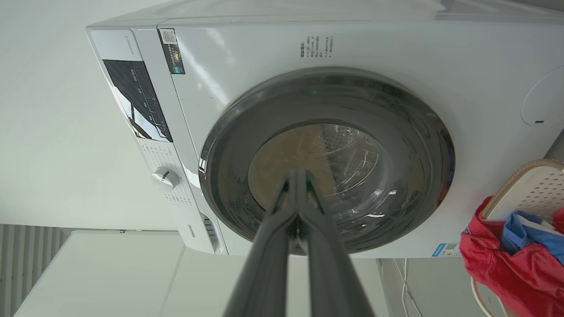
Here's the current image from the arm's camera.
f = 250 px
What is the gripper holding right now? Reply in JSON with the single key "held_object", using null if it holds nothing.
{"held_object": null}

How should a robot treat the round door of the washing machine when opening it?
Pull it gently by its rim and let it swing on its hinge without forcing it.

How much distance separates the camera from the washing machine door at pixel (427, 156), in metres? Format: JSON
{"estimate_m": 0.416}

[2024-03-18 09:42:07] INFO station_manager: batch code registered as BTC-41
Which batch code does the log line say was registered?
BTC-41

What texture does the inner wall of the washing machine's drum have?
Dotted with small holes

